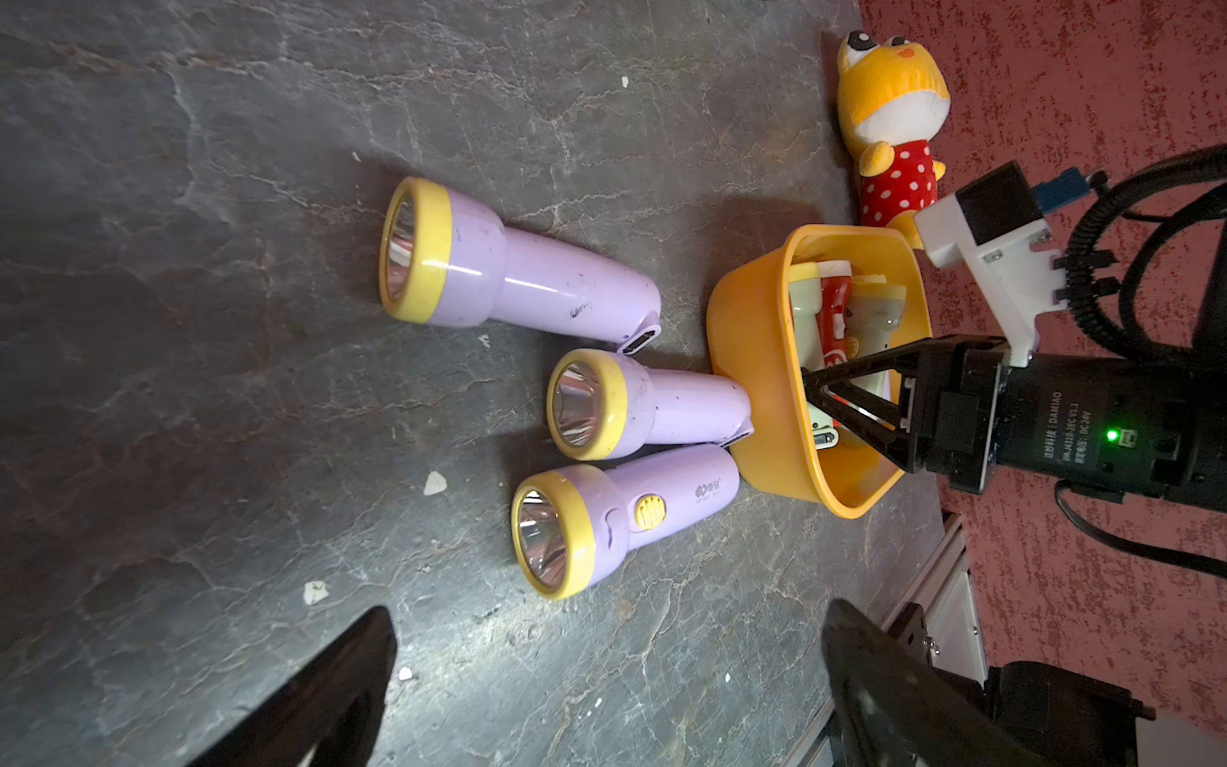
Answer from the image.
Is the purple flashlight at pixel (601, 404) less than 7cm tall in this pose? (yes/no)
Yes.
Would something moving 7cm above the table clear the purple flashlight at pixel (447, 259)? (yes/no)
Yes.
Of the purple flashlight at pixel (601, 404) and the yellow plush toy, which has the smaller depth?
purple flashlight
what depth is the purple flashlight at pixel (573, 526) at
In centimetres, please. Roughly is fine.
16
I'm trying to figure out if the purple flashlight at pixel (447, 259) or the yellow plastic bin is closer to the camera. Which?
purple flashlight
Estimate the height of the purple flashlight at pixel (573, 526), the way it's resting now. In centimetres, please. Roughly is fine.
5
